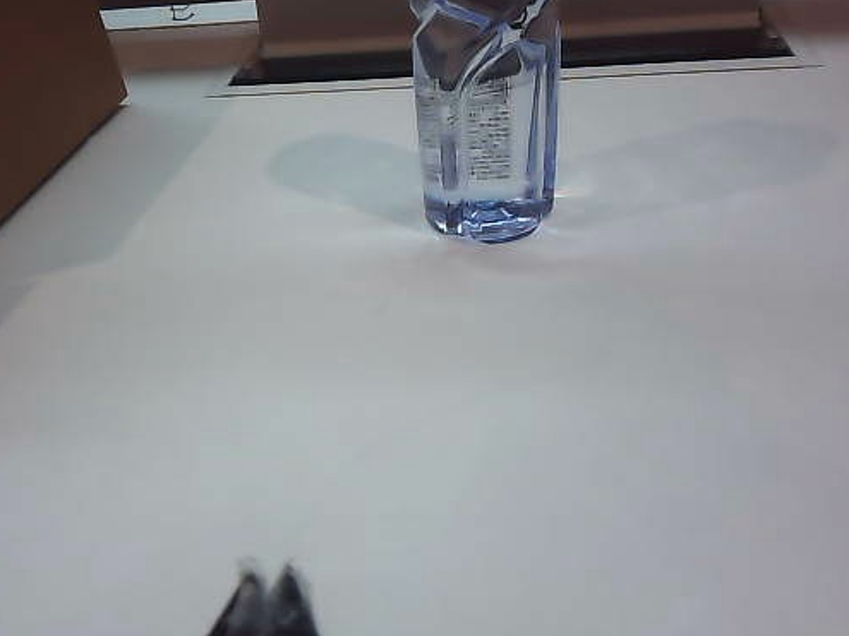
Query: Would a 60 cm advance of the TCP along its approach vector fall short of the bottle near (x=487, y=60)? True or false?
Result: False
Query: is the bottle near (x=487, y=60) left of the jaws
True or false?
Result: False
